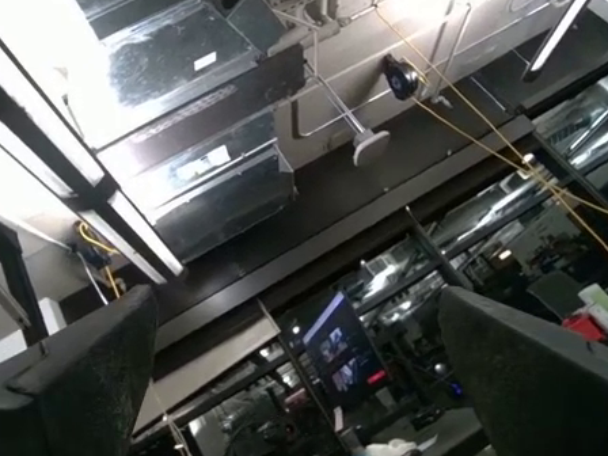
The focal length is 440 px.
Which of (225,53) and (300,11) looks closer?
(225,53)

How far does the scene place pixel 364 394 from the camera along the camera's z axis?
141.0 cm

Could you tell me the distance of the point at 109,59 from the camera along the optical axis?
1.67 metres

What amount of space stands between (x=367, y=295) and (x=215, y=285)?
1243 millimetres

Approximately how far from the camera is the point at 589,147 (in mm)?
4285

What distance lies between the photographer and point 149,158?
239.6cm

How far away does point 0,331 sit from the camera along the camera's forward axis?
337.0 cm

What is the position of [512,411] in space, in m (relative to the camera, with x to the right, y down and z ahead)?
(0.038, 0.034, 0.084)

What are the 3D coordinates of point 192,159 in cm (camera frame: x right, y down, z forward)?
(-68.9, -42.1, 264.7)

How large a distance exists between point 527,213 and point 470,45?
4.970 ft

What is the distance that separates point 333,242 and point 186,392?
168.4cm

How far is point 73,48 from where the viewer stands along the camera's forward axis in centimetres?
157.3

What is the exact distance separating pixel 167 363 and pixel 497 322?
12.272 feet

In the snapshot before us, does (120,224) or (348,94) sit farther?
(348,94)

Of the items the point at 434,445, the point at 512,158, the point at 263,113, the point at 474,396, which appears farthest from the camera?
the point at 512,158

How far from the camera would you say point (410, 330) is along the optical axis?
3618 millimetres

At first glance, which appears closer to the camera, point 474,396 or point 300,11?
point 474,396

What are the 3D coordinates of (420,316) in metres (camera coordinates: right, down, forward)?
(0.930, 0.719, 3.646)

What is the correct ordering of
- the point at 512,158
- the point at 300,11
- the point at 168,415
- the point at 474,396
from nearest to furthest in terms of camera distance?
the point at 474,396 → the point at 300,11 → the point at 168,415 → the point at 512,158

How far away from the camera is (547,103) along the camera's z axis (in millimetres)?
4126

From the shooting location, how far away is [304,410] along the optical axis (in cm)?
351.9

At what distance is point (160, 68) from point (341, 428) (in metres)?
1.64

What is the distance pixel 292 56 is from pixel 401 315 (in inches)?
88.16
